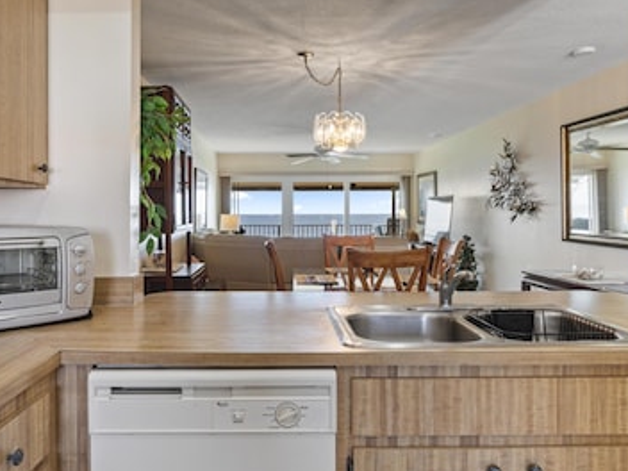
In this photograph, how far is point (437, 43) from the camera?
3.36 m

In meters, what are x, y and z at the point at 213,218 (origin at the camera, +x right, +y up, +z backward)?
(-1.82, 0.31, -9.07)

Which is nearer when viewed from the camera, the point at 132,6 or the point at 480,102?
the point at 132,6

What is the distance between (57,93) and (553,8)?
8.13 ft

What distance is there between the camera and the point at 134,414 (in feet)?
4.21

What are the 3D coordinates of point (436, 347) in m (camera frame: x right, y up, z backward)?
(0.31, -0.29, -1.37)

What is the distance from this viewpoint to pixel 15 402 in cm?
110

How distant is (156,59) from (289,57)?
951 millimetres

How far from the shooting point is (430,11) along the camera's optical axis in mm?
2805

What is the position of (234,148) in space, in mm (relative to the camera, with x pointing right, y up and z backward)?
(-1382, 1480, -8700)

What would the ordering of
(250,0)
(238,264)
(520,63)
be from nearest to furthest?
(250,0) < (520,63) < (238,264)

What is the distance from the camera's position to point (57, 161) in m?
1.81

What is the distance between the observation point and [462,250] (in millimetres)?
6091

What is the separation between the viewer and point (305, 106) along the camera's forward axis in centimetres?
525

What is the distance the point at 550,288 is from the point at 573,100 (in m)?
1.71

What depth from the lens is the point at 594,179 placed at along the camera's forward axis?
404 centimetres

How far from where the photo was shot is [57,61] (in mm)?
1792

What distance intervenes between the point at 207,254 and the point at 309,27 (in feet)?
8.41

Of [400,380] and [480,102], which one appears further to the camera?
[480,102]

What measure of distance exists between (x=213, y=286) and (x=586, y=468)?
3951mm

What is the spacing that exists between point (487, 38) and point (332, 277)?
1947mm

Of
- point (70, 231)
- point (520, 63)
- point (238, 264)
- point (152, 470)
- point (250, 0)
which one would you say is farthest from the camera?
point (238, 264)

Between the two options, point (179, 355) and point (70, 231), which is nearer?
point (179, 355)
